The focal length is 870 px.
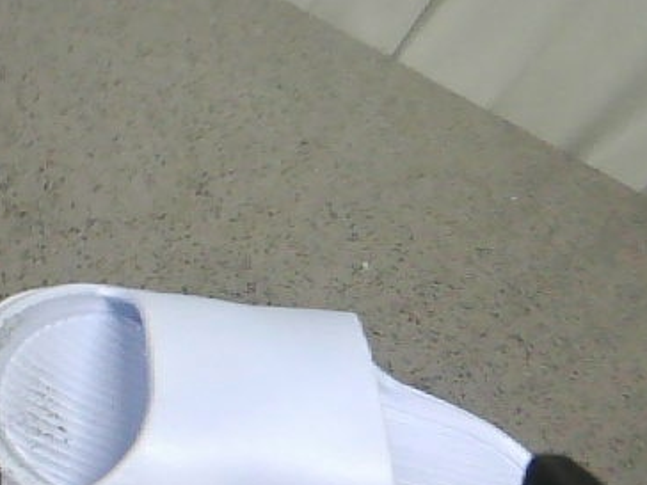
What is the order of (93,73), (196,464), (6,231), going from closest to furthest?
(196,464) → (6,231) → (93,73)

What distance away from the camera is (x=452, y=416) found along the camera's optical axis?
0.350m

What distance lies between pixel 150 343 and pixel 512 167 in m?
0.412

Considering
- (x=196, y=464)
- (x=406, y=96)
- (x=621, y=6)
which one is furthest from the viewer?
(x=621, y=6)

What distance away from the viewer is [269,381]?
0.876ft

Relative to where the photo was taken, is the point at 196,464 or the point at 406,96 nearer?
the point at 196,464

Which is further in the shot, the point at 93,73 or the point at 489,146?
the point at 489,146

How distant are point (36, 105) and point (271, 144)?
128mm

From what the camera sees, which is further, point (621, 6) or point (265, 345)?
point (621, 6)

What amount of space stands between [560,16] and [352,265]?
0.300m

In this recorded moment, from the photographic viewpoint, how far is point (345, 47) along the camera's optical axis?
58.7 cm

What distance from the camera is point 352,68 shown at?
0.572 meters

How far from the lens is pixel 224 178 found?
0.410m

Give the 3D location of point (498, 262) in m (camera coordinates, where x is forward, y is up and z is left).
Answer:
(0.516, -0.011, -0.101)

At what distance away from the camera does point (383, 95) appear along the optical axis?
1.878 feet

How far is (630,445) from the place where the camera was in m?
0.470

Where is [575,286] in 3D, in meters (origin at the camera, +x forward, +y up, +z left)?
(0.554, -0.028, -0.155)

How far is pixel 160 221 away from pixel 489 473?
16.5cm

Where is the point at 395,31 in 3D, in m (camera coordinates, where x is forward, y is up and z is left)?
(0.614, 0.146, -0.049)

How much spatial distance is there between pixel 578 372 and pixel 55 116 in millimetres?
305

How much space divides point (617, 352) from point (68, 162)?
1.122 feet

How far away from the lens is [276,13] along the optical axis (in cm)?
56.0

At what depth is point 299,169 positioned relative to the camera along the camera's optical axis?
1.486 feet
